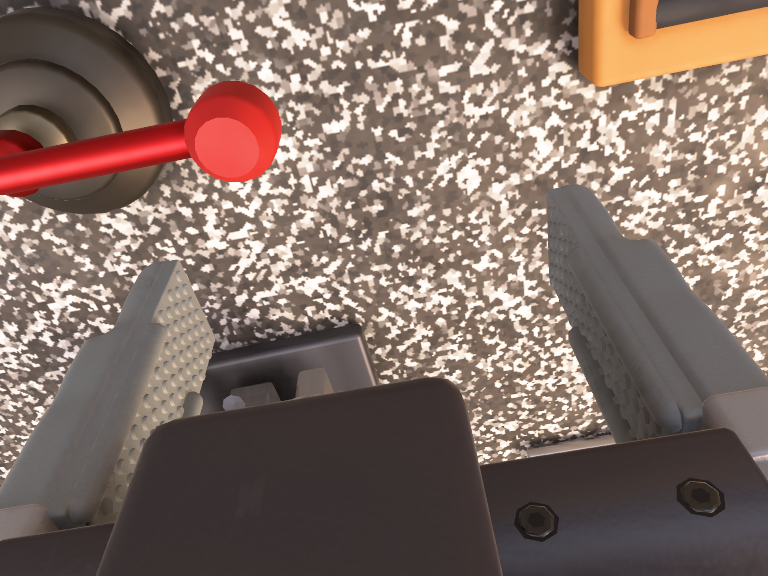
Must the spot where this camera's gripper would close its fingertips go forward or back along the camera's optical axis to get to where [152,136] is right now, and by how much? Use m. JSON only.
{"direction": "forward", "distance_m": 0.077}

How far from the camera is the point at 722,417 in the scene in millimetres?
82

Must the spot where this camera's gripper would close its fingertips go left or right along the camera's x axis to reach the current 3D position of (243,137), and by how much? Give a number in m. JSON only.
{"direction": "left", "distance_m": 0.049}

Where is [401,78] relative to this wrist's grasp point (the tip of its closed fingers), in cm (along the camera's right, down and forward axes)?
(1.3, -10.5, 15.2)

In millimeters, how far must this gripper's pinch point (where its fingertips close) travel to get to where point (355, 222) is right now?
203

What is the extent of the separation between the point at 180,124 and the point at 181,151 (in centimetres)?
1.1

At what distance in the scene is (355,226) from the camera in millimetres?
360

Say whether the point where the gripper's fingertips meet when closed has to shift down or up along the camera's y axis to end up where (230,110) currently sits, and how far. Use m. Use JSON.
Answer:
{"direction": "up", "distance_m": 0.060}

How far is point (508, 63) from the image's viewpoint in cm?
30.8

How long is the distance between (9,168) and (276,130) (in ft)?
0.36

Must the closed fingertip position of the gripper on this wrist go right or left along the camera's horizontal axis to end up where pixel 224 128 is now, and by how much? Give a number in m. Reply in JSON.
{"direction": "left", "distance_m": 0.055}

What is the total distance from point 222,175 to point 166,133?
30mm

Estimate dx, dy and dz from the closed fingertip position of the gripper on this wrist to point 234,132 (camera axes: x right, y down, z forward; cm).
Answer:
(-5.2, -5.3, 6.2)

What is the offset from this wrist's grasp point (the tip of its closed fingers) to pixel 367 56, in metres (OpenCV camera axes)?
(-0.004, -0.114, 0.145)

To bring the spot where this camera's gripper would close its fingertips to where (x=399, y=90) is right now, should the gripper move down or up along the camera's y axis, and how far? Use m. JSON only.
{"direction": "up", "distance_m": 0.100}

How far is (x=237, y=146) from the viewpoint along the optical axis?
8.79 inches

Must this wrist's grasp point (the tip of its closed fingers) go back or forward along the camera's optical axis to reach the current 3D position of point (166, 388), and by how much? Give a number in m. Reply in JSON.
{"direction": "back", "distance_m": 0.026}

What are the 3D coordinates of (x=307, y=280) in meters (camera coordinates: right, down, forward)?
(-0.049, -0.005, 0.381)

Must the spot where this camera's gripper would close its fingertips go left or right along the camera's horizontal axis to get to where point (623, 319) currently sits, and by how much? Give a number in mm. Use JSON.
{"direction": "right", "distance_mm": 46}

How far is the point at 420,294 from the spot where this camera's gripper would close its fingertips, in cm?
23.5
